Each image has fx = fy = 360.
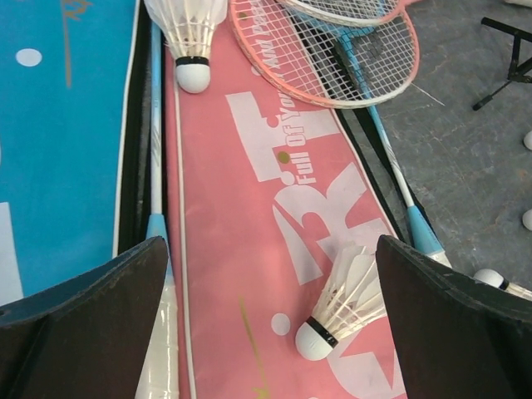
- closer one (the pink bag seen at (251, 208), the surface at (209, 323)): surface at (209, 323)
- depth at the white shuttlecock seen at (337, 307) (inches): 9.7
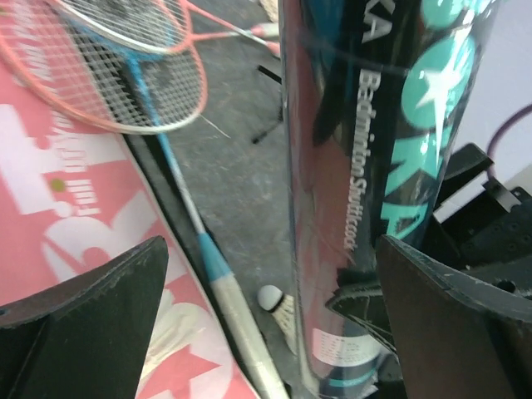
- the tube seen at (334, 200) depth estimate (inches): 5.3
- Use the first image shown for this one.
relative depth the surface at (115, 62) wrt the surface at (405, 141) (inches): -4.1
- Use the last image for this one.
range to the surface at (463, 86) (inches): 4.2
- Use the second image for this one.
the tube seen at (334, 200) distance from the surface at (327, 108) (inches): 1.5
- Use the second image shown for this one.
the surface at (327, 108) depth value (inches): 4.4
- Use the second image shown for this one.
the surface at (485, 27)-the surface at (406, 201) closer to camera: surface at (485, 27)
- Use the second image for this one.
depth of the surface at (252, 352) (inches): 13.2
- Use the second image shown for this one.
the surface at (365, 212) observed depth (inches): 5.3
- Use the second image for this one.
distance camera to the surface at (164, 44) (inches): 16.1
